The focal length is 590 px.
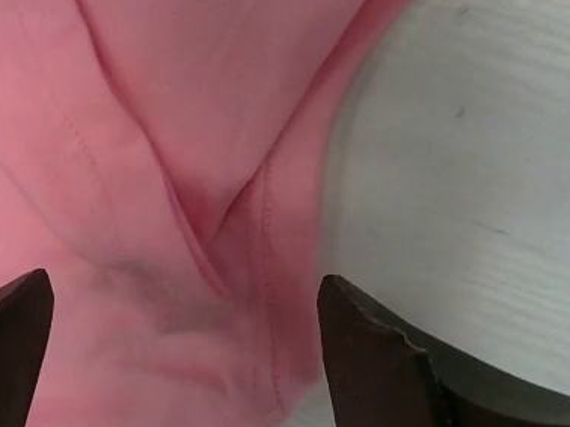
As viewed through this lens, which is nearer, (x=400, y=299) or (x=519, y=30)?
(x=519, y=30)

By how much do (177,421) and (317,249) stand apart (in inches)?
3.11

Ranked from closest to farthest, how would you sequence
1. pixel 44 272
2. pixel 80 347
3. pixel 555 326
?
pixel 44 272
pixel 555 326
pixel 80 347

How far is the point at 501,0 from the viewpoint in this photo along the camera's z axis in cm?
14.3

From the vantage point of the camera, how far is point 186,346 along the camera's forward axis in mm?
185

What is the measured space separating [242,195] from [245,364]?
0.053 metres

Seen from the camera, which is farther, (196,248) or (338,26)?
(196,248)

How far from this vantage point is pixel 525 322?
6.39 inches

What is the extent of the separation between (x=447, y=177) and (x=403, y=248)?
2.2 centimetres

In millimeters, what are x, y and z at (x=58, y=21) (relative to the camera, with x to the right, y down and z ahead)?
(-65, -55, 164)

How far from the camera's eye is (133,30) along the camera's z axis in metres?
0.161

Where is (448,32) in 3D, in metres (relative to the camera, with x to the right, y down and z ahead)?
(0.038, -0.043, 0.147)

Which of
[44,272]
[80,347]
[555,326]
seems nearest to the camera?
[44,272]

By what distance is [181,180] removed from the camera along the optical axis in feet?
0.559

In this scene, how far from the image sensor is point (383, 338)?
102 millimetres

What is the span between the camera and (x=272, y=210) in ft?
0.548

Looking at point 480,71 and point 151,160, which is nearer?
point 480,71

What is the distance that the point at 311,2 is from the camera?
0.493ft

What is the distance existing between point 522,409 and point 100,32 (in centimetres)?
14.2

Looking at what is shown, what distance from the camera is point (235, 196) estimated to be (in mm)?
168

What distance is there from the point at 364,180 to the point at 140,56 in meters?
0.070

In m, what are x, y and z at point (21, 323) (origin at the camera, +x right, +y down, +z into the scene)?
(-0.056, 0.023, 0.119)

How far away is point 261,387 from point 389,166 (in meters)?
0.078
